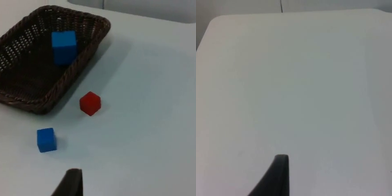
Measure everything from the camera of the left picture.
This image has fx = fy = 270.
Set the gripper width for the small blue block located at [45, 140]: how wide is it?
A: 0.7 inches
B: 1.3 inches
B
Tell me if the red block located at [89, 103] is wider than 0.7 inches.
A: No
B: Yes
B
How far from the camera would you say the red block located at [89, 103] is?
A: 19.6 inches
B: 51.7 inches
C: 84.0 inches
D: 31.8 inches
A
